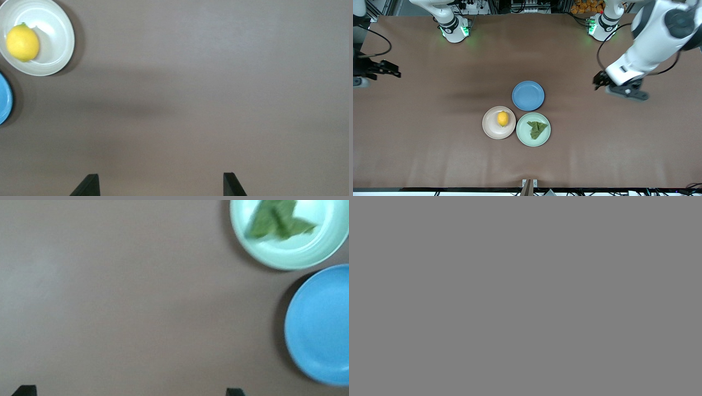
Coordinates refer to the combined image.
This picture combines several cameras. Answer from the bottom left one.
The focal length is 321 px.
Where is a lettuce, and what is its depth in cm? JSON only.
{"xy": [279, 212], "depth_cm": 49.7}
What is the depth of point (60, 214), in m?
0.52
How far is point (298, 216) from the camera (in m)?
0.52
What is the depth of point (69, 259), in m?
0.52
